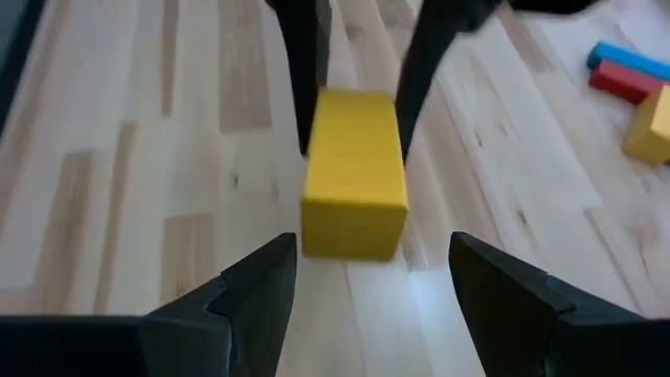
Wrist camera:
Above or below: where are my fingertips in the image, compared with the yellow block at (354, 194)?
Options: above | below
below
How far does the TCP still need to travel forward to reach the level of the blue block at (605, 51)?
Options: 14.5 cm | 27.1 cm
27.1 cm
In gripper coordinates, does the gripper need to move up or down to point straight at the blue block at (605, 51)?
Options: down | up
up
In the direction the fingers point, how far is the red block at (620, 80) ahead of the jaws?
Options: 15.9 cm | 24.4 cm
24.4 cm
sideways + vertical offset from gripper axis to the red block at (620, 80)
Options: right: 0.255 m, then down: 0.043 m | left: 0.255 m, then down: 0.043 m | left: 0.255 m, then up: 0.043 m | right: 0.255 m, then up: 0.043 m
right: 0.255 m, then up: 0.043 m
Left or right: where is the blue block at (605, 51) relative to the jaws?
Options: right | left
right
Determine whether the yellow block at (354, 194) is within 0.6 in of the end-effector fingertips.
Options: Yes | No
No
